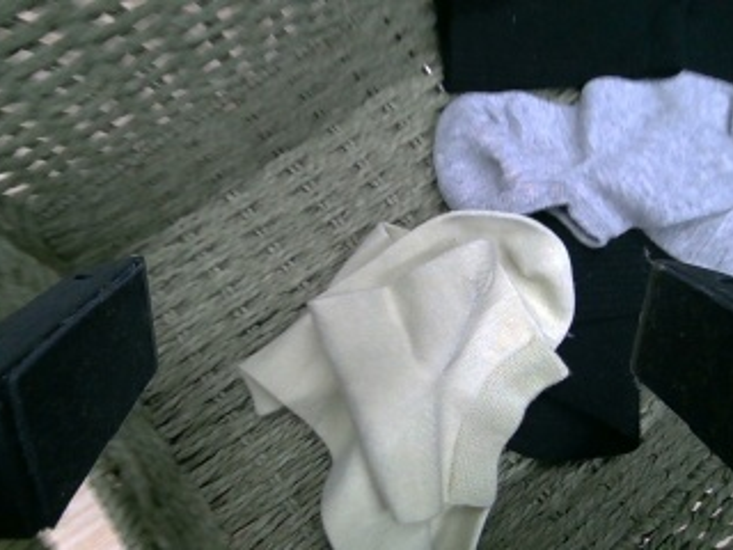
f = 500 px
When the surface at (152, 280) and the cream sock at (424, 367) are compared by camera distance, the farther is the surface at (152, 280).
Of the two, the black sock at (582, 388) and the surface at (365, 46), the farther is the surface at (365, 46).
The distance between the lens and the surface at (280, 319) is eight inches.
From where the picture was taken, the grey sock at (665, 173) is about eight inches away.
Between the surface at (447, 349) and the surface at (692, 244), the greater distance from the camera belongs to the surface at (692, 244).
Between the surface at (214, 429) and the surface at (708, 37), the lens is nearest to the surface at (214, 429).
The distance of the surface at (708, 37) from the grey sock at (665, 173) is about three inches.
